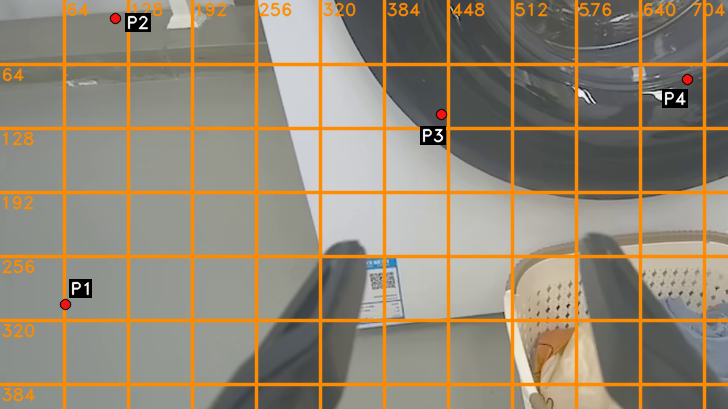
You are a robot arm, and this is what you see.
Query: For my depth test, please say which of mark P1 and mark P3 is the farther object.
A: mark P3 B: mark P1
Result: B
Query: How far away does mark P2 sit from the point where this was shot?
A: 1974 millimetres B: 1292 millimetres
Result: B
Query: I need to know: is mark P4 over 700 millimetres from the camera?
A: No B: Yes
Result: A
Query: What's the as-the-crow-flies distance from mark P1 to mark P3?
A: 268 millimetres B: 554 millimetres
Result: B
